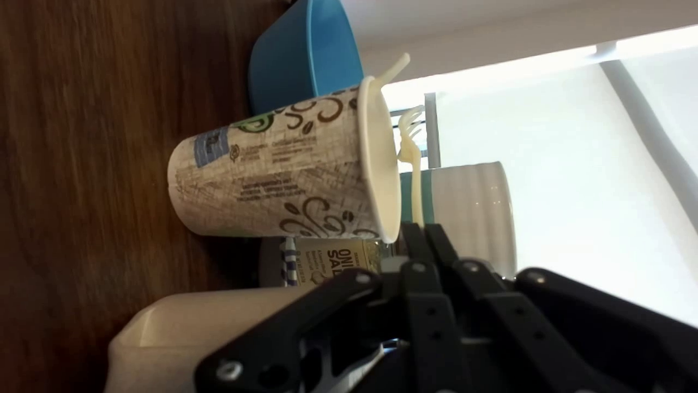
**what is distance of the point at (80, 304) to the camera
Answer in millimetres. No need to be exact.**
165 mm

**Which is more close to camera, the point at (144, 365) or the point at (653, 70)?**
the point at (144, 365)

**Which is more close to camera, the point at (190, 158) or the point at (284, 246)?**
the point at (190, 158)

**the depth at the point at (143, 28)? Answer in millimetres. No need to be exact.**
219 mm

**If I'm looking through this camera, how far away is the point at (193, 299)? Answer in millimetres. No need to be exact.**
202 mm

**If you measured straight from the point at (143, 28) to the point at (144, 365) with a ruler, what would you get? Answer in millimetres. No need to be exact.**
176 mm

